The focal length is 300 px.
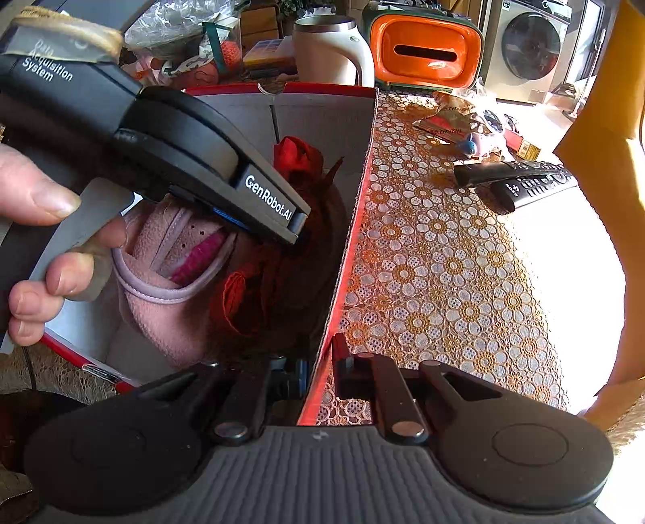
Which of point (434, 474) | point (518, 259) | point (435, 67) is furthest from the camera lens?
point (435, 67)

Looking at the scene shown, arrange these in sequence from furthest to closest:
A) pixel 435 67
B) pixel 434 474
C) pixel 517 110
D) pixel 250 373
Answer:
pixel 517 110 > pixel 435 67 > pixel 250 373 > pixel 434 474

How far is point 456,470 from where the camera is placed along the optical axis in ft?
0.133

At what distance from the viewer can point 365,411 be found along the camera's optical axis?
201mm

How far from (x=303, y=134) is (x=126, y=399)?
10.95 inches

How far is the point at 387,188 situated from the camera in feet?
1.013

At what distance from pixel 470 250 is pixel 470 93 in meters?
0.290

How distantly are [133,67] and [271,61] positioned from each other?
293mm

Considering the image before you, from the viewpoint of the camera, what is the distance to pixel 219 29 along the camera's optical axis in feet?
1.195

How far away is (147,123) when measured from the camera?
0.247 ft

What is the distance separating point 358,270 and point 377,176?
0.122 meters

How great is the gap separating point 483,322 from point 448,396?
0.638 feet

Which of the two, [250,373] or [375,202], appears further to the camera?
[375,202]

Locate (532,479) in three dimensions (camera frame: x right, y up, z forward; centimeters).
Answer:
(3.8, -3.7, 3.3)

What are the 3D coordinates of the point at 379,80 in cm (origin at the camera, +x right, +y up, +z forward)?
(9.7, 29.9, 40.5)

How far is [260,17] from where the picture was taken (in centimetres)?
114.7

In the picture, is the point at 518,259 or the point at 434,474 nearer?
the point at 434,474

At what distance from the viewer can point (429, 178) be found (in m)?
0.314

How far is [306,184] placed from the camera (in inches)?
8.40

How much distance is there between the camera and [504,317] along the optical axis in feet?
0.745

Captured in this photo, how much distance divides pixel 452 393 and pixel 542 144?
0.434m

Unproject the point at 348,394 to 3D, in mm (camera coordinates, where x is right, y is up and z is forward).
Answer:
(10, -42, 94)
